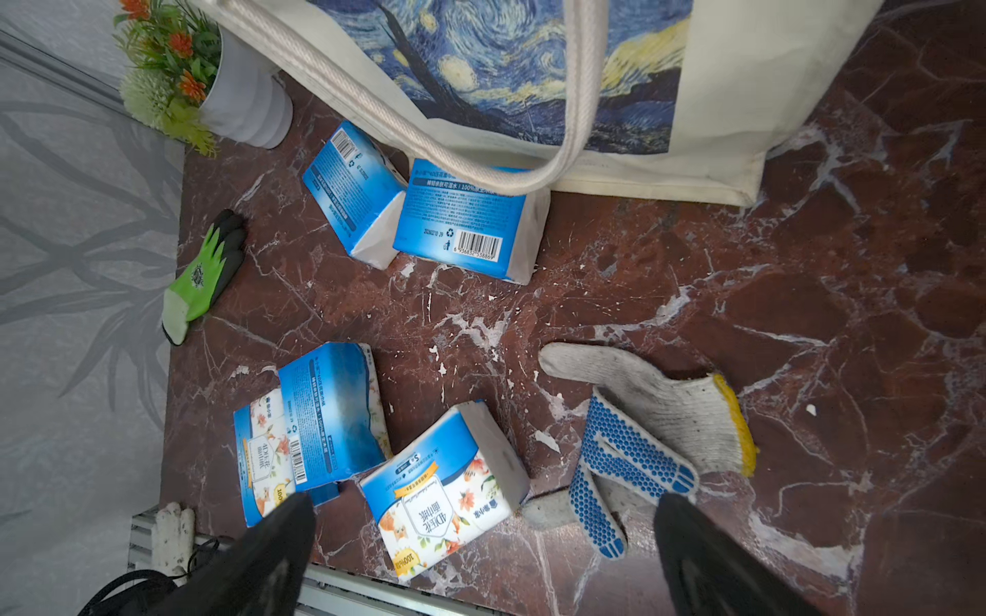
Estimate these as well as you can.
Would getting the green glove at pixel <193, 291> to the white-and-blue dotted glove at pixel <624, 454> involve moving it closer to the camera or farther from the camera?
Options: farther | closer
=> closer
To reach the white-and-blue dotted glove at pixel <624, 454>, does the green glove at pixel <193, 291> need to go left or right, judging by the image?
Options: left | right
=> right
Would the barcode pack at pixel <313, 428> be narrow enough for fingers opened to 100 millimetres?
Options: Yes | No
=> No
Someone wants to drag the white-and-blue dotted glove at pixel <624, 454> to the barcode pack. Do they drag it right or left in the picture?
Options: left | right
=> left
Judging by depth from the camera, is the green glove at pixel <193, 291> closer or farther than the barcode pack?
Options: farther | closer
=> farther
